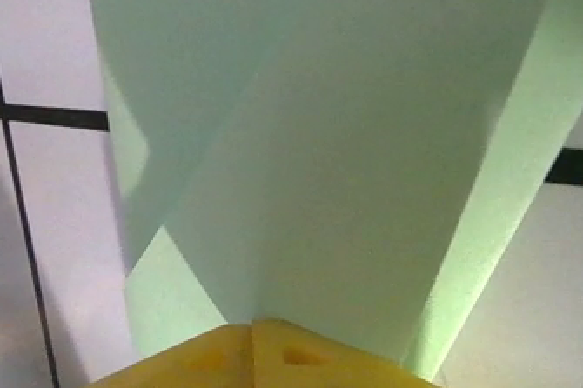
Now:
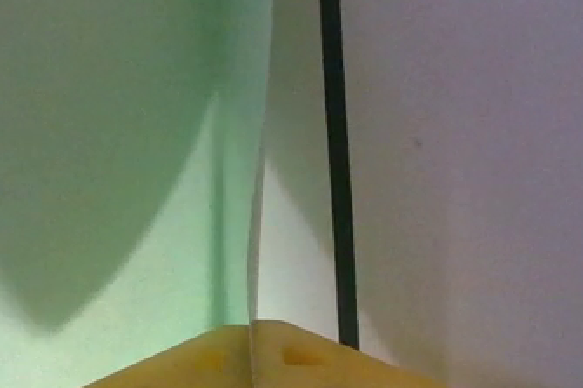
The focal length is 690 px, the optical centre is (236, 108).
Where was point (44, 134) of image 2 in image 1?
out of view
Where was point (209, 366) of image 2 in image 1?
on the gripper
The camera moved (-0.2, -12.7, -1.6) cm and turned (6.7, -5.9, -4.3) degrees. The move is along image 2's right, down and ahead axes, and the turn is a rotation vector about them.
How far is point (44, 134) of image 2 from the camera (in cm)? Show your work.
Same point in image 1: out of view, so can't triangulate
Depth by eye ≈ 9.6 cm
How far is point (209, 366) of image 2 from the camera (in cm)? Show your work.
Same point in image 1: it moves with the camera, so can't triangulate
Depth by eye ≈ 7.9 cm
